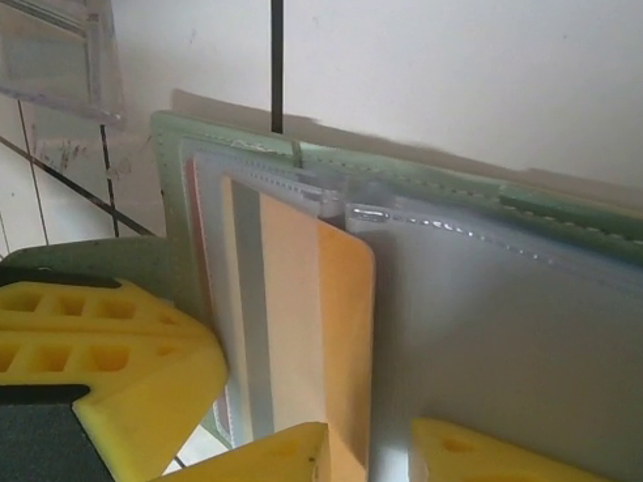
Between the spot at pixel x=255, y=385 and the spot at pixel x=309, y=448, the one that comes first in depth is the spot at pixel x=309, y=448.
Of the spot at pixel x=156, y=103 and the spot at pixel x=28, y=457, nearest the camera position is the spot at pixel x=28, y=457.
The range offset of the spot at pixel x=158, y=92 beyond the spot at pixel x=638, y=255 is 8.8 centimetres.
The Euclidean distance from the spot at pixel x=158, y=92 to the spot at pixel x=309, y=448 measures 11.1 centimetres.
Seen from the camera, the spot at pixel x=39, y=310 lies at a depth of 13.8 centimetres.
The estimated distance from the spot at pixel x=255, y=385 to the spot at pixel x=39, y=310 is 5.9 centimetres.
